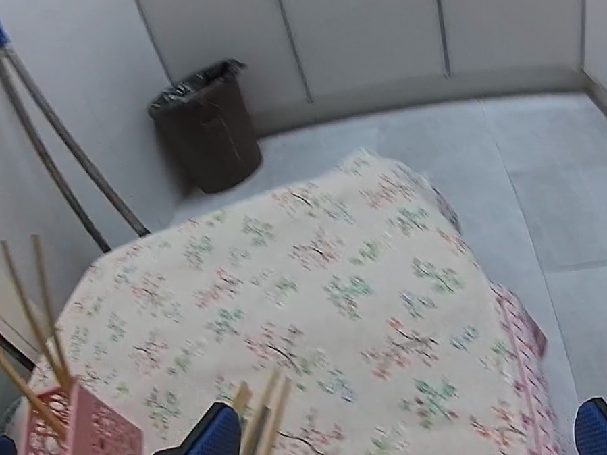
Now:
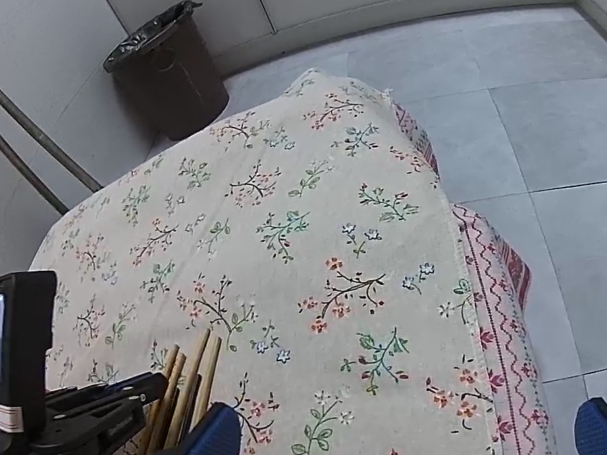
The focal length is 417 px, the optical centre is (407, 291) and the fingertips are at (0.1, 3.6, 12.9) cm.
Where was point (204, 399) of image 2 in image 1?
[271, 429]
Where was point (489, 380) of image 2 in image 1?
[521, 419]
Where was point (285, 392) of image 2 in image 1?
[350, 425]
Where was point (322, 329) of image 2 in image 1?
[384, 375]
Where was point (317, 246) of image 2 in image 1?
[379, 308]
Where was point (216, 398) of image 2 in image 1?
[283, 427]
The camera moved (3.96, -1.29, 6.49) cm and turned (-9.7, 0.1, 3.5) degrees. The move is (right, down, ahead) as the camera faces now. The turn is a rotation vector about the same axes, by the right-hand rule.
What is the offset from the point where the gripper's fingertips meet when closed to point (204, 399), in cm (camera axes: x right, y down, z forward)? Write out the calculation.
Match in image 1: (271, 429)
Lens distortion: too large to triangulate
Depth by eye ≈ 26.4 cm
Right of the camera ≈ -14.5 cm
Down from the camera ≈ 7.8 cm
From the fingertips = (right, down, depth) - fingertips = (-14.5, 7.8, 26.4) - (0.1, 3.6, 12.9) = (-14.6, 4.2, 13.5) cm
Between the fingers? no
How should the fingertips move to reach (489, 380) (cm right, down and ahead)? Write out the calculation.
Match in image 1: (521, 419)
Lens distortion: too large to triangulate
Depth by eye ≈ 23.1 cm
Right of the camera ≈ 4.6 cm
Down from the camera ≈ 5.1 cm
From the fingertips = (right, down, depth) - fingertips = (4.6, 5.1, 23.1) - (0.1, 3.6, 12.9) = (4.5, 1.5, 10.2) cm
Between the fingers? no
